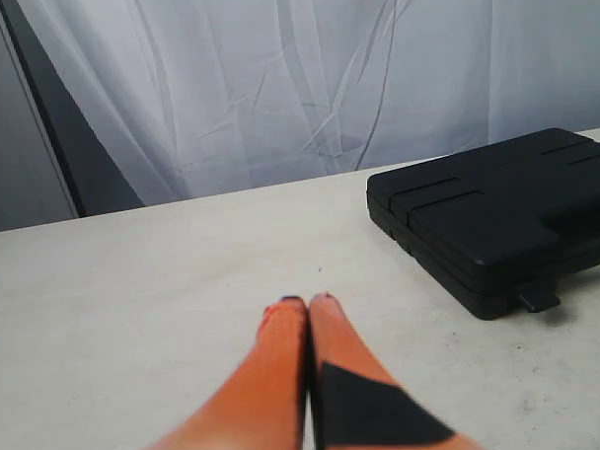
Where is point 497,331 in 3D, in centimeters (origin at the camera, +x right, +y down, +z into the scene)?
(16.5, 8.8, 41.3)

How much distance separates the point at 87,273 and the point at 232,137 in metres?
0.29

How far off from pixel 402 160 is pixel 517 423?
499mm

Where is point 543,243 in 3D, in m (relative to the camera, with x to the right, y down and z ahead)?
(0.196, 0.014, 0.394)

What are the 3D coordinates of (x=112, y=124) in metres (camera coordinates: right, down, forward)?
(-0.275, -0.147, 0.710)

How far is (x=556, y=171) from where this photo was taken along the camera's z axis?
19.61 inches

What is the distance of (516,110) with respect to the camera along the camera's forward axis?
2.456 feet

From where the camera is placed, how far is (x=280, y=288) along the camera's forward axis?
0.50 meters

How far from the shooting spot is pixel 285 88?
27.39 inches

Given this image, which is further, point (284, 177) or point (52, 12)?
point (284, 177)

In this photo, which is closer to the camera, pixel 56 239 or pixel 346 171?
pixel 56 239

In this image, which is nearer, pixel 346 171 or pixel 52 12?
pixel 52 12

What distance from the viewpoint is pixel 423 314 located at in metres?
0.44

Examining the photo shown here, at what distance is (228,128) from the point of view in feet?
2.38

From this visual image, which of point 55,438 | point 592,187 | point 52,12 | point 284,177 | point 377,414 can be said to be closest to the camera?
point 377,414

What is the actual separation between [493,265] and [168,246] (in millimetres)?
377

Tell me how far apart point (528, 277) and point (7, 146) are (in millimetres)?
717

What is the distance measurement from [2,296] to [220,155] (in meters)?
0.34

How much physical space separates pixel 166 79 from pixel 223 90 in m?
0.08

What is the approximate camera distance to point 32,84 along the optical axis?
0.69m

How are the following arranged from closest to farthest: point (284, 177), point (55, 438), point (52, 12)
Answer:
1. point (55, 438)
2. point (52, 12)
3. point (284, 177)

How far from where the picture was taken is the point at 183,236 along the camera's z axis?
61.3 centimetres

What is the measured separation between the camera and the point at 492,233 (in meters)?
0.41
